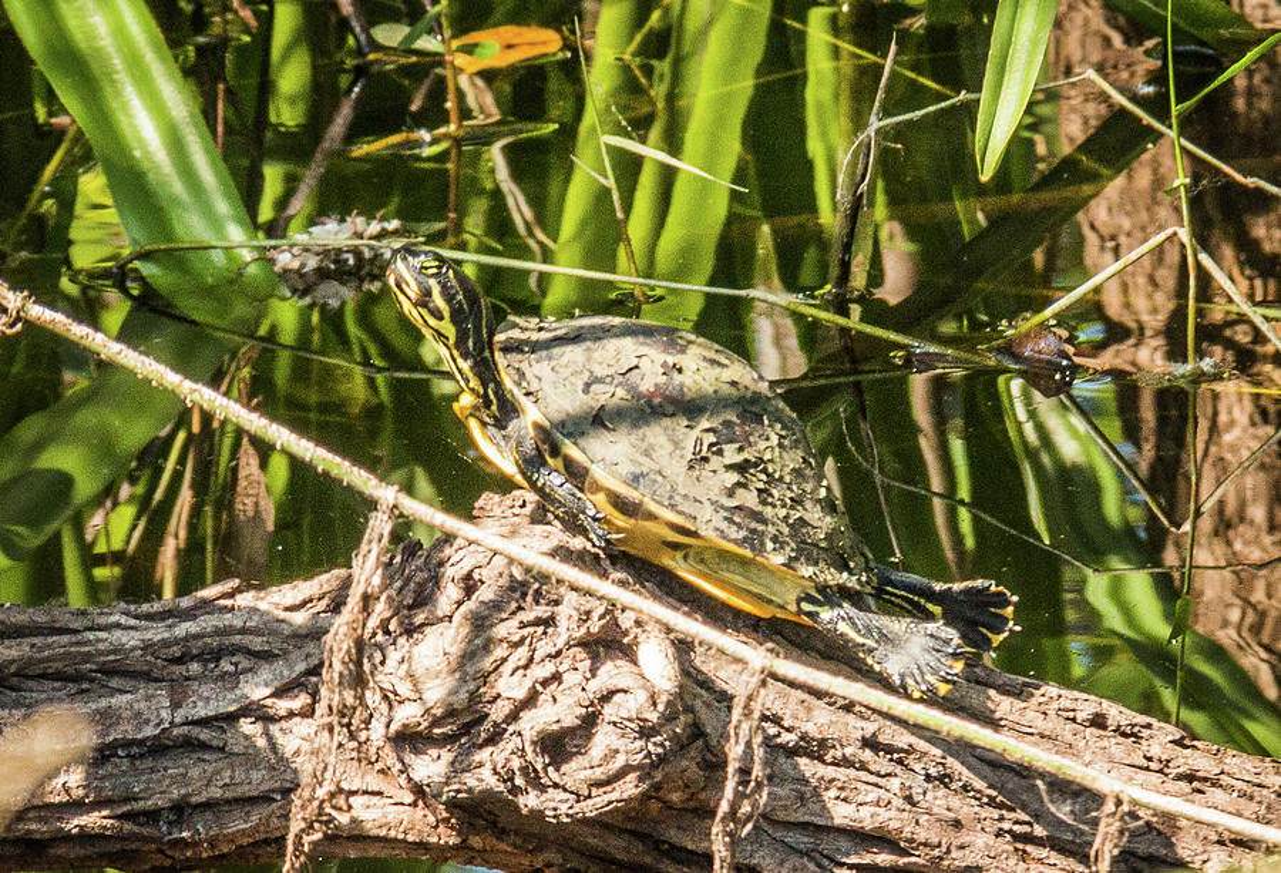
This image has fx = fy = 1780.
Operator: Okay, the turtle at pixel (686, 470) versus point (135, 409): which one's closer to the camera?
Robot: Closer: the turtle at pixel (686, 470)
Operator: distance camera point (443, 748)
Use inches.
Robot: That's 26.3 inches.
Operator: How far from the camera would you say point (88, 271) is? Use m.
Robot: That's 1.113 meters.
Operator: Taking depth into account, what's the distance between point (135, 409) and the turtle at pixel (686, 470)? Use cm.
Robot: Roughly 35.5 centimeters.
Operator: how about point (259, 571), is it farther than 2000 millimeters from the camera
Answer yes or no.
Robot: no
